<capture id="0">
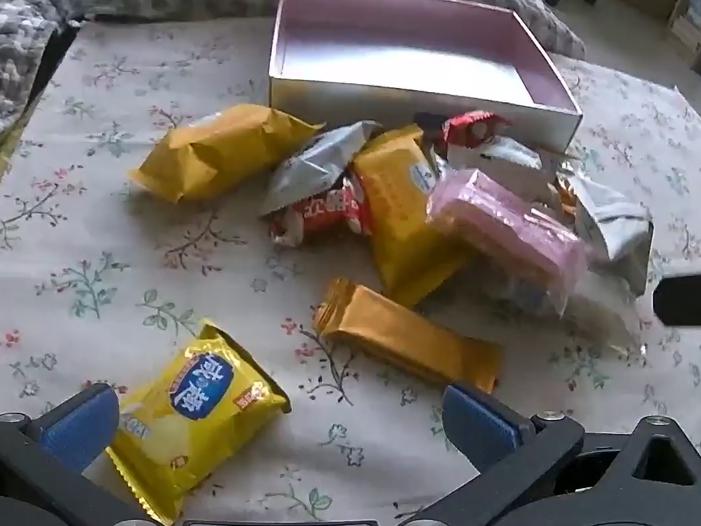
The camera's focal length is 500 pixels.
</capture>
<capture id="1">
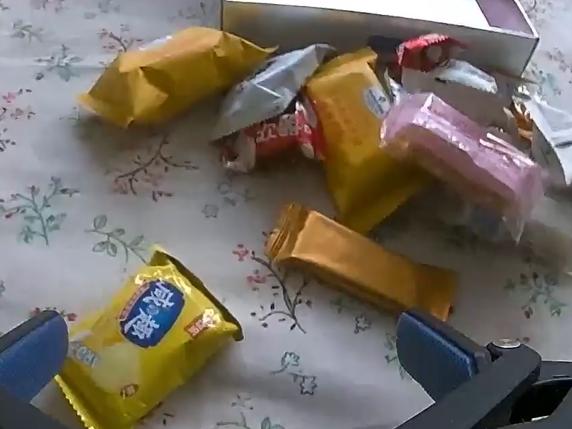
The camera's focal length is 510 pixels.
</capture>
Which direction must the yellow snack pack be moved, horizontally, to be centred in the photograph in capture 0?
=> right
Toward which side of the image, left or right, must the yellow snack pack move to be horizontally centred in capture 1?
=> right
